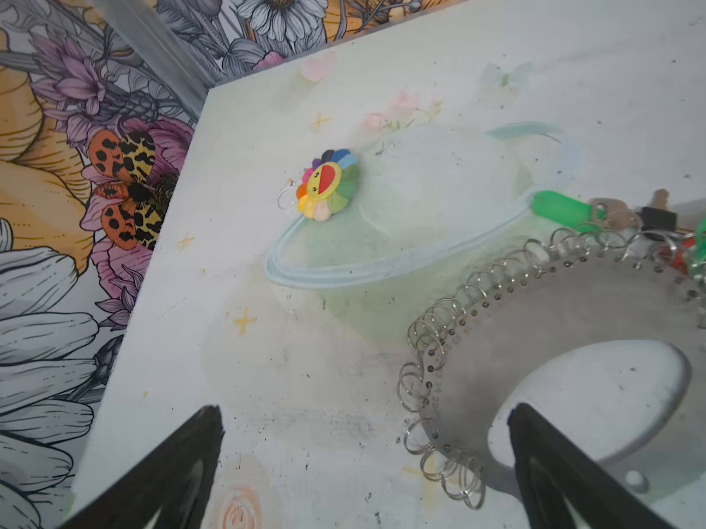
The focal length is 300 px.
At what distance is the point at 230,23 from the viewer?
41.3 cm

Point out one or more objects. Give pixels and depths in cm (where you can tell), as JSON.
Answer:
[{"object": "keys", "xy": [558, 213], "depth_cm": 20.4}, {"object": "rainbow flower toy", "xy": [327, 183], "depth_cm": 27.4}, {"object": "keyring", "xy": [572, 321]}]

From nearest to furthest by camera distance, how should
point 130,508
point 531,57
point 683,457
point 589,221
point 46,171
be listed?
point 130,508
point 683,457
point 589,221
point 531,57
point 46,171

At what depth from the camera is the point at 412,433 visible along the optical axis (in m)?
0.193

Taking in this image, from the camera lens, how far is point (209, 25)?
1.371 feet

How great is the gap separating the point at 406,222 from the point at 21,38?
423 mm

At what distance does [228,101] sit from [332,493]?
45.3 centimetres

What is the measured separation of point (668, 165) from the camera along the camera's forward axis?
191 mm

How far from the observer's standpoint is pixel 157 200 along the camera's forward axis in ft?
1.409

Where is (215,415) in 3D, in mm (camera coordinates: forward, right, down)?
(98, -43, 44)

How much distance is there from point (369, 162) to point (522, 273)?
16.7cm

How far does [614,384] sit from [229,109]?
0.486 m

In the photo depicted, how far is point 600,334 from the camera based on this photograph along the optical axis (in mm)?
174

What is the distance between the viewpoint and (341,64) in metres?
0.361

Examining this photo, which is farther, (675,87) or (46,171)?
(46,171)

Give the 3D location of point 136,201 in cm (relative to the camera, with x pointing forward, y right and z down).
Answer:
(40.2, -28.3, -7.8)

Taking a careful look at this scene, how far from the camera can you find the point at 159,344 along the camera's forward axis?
30.2 cm

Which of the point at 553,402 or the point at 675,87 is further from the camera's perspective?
the point at 675,87
